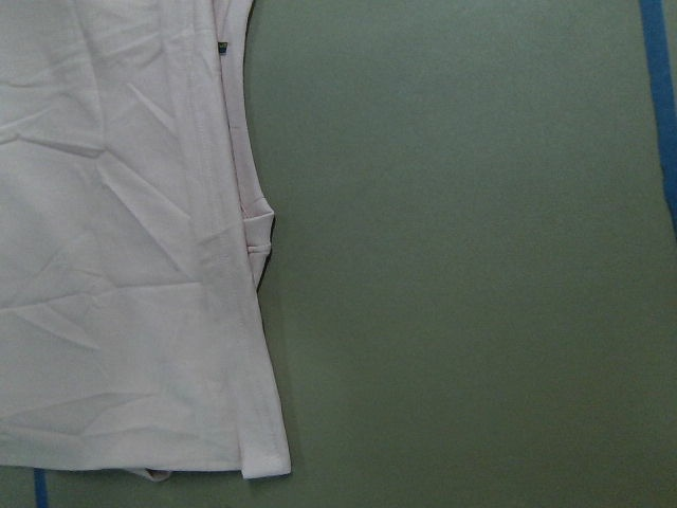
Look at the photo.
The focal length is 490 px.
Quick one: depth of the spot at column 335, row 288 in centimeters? 28.1
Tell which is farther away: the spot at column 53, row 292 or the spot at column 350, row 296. spot at column 53, row 292
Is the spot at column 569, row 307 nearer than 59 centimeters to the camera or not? yes
